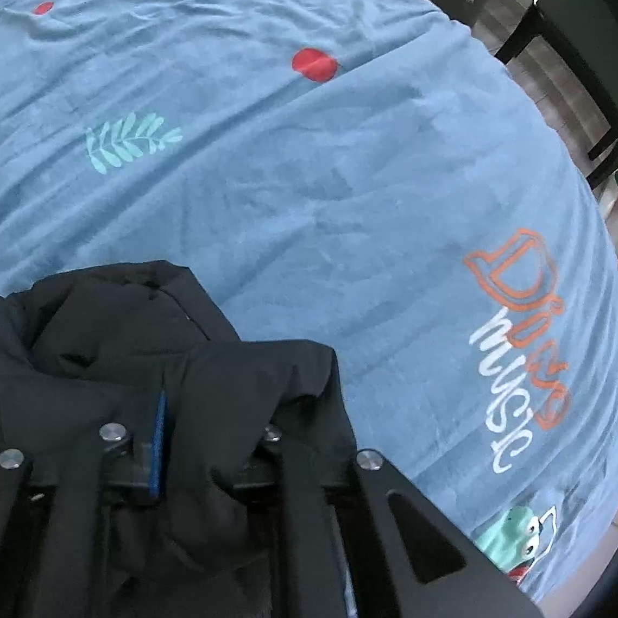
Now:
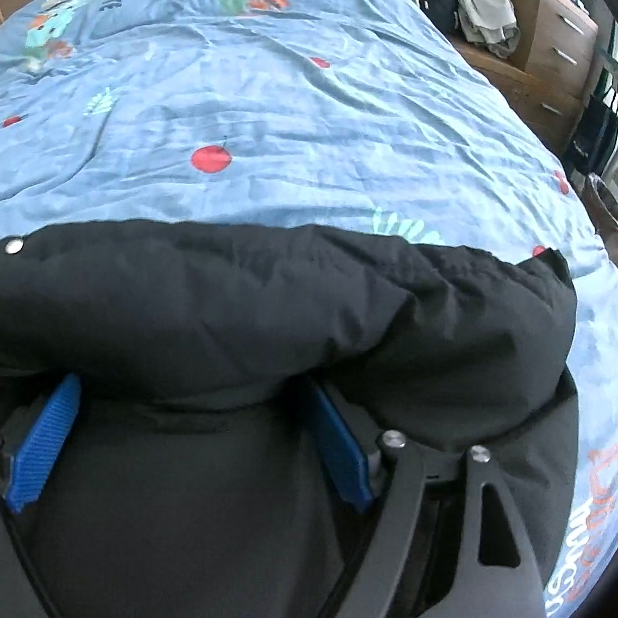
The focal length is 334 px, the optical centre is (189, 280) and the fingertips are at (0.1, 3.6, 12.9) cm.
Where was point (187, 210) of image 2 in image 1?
out of view
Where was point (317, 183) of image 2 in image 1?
[40, 140]
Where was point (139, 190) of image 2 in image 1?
out of view
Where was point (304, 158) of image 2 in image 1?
[28, 123]
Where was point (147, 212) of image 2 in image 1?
out of view
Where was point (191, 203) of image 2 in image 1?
out of view
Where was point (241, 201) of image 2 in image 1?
out of view
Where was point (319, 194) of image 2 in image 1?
[39, 151]
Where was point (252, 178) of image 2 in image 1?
out of view
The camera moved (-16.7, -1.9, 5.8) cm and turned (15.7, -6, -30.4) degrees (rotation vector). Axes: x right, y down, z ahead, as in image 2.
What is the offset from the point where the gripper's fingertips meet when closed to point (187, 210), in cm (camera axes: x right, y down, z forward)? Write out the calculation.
Match in image 1: out of view, so can't triangulate
Depth by eye ≈ 28.5 cm
Right of the camera = (x - centre x) × depth / focal length = (187 - 189) × 28.5 / 334 = -0.2 cm
Down from the camera = (y - centre y) × depth / focal length = (210 - 280) × 28.5 / 334 = -6.0 cm
From the fingertips = (right, down, depth) - fingertips = (-0.2, -6.0, 28.5) - (0.1, 3.6, 12.9) = (-0.3, -9.6, 15.6) cm
Would the fingertips close on that exact spot? no
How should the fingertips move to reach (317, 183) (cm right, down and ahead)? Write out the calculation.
Match in image 1: (40, 140)
Lens distortion: too large to triangulate
Depth by eye ≈ 28.1 cm
Right of the camera ≈ 11.7 cm
Down from the camera ≈ -8.9 cm
From the fingertips = (right, down, depth) - fingertips = (11.7, -8.9, 28.1) - (0.1, 3.6, 12.9) = (11.6, -12.5, 15.2) cm
Would the fingertips close on that exact spot? no
